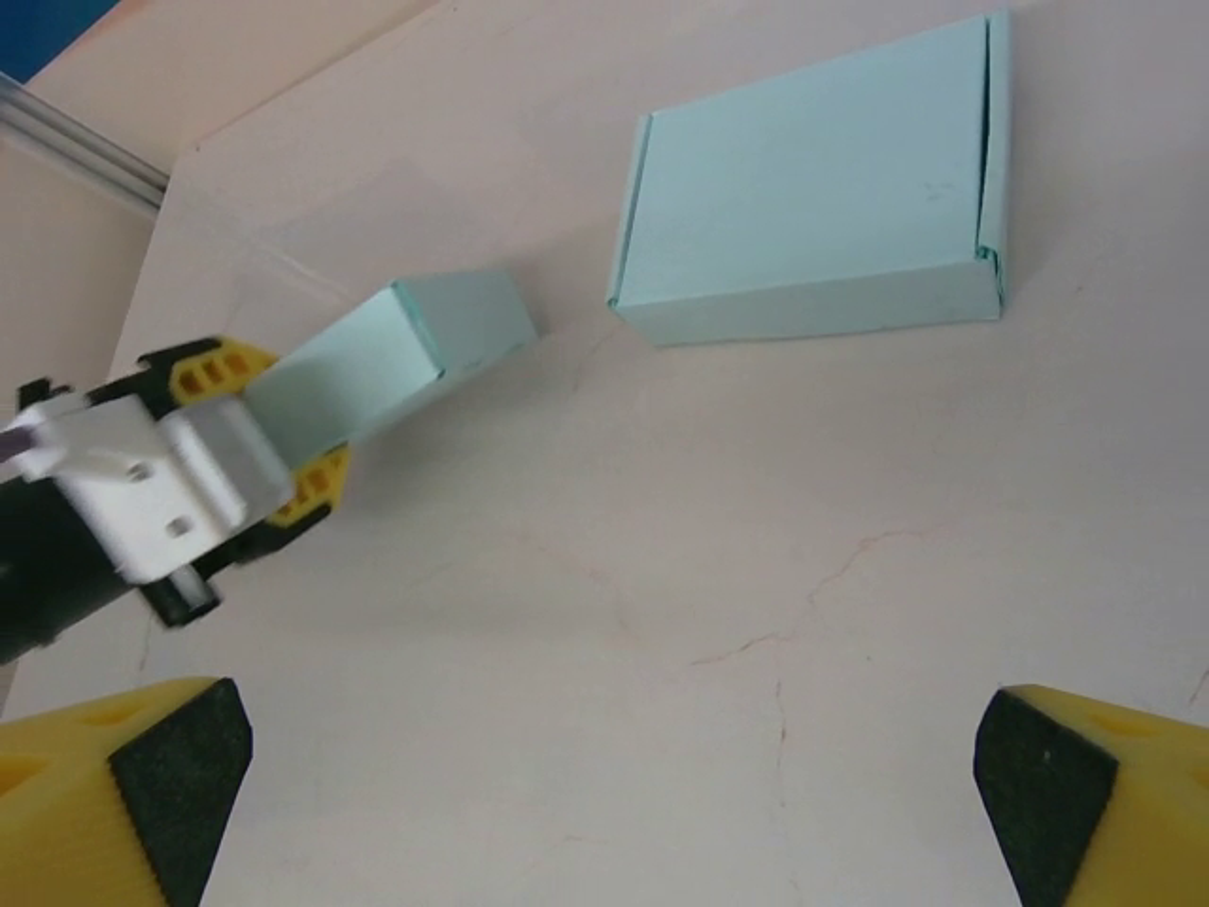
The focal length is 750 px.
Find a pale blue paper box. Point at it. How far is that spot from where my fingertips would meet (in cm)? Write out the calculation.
Where the fingertips would meet: pixel (611, 719), depth ≈ 9.4 cm
Pale blue paper box: pixel (820, 199), depth ≈ 28.2 cm
Forward = object depth - fingertip depth = 28.2 - 9.4 = 18.8 cm
Right of the fingertips ≈ 8.2 cm
Down from the fingertips ≈ -13.0 cm
Distance = √(forward² + right² + down²) = √(18.8² + 8.2² + (-13.0)²) = 24.3 cm
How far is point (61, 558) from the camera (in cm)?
25.4
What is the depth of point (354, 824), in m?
0.366
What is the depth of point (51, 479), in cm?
26.0
